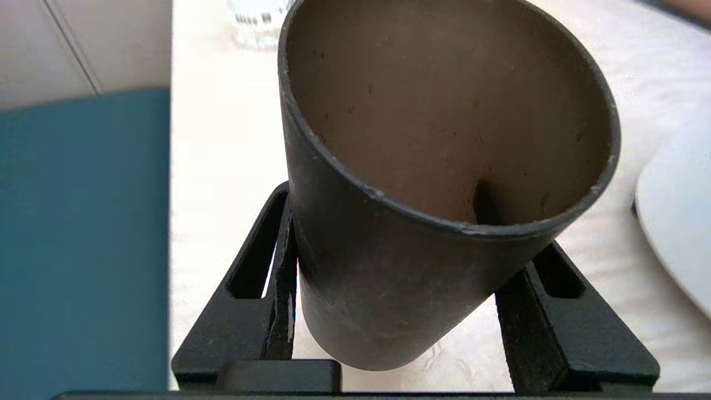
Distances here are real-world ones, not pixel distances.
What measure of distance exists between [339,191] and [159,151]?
0.74 meters

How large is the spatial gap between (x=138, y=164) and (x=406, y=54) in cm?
68.7

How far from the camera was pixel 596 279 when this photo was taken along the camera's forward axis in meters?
0.21

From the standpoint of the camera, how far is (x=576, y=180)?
103 millimetres

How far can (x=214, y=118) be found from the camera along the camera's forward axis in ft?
1.00

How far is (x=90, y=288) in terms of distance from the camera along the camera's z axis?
19.75 inches

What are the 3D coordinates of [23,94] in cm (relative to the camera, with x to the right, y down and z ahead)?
(-77.1, -26.2, 83.8)

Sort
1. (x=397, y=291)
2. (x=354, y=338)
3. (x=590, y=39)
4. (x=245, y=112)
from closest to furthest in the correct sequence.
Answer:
(x=397, y=291)
(x=354, y=338)
(x=245, y=112)
(x=590, y=39)

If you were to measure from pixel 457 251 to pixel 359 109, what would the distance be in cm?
9.1

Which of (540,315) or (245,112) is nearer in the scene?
(540,315)

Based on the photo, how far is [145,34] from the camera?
0.84 m

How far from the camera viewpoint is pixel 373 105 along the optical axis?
0.508ft

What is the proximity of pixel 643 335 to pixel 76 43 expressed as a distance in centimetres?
108.1

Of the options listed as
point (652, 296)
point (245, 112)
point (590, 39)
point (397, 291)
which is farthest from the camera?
point (590, 39)

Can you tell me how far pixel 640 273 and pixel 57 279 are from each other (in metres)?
0.66

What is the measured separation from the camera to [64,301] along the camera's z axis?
0.49 metres

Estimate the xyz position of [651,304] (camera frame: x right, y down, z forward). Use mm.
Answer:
(164, 54, 198)

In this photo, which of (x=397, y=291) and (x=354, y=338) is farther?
(x=354, y=338)

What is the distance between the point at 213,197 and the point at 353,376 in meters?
0.15

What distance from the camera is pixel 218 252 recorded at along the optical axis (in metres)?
0.21

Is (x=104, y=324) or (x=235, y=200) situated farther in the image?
(x=104, y=324)

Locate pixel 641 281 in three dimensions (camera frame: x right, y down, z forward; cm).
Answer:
(16.6, 4.3, 20.7)

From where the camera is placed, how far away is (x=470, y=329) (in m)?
0.18
